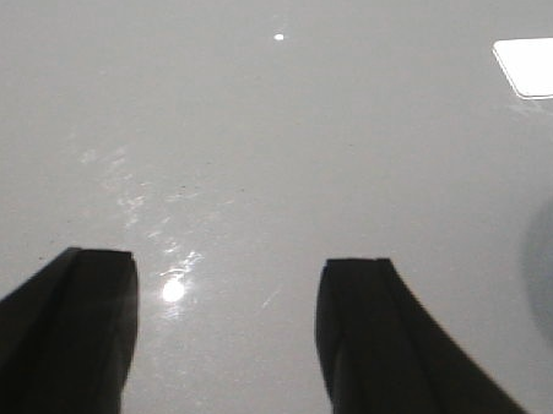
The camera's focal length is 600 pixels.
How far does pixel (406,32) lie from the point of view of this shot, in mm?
Around 508 millimeters.
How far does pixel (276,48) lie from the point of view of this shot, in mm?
Around 491 millimeters.
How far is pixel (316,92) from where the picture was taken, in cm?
Around 46.0 centimeters.
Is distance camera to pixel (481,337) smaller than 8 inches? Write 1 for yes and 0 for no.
0
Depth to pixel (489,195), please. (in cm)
Around 40.2 centimeters.
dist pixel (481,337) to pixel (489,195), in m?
Around 0.103 meters.
